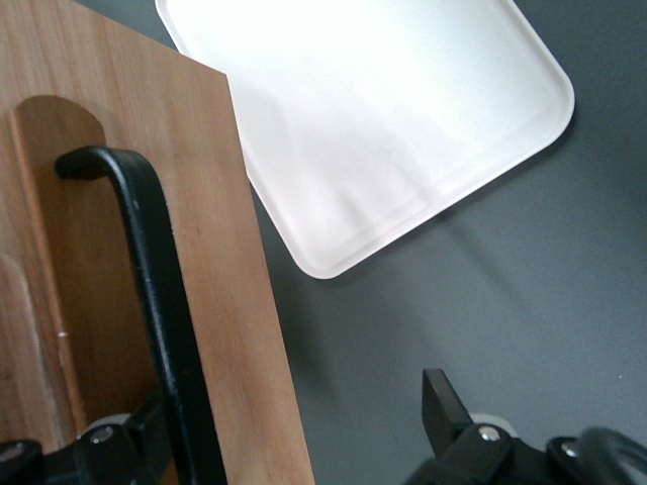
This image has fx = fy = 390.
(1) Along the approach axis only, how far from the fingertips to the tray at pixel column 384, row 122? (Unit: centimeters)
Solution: 20.5 cm forward.
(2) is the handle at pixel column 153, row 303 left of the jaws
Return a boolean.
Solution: true
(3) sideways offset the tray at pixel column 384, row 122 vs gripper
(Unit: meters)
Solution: About 0.058 m to the right.
